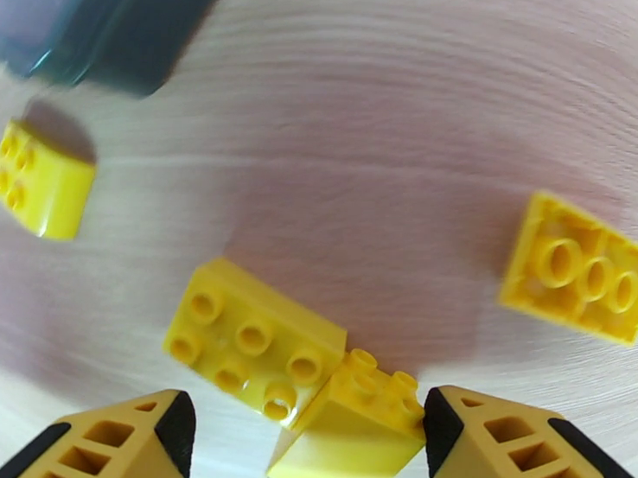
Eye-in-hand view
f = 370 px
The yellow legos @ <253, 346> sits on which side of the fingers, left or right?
left

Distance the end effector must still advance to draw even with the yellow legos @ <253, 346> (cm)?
about 1.4 cm

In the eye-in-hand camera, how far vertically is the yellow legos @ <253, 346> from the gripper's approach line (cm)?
1.2 cm up

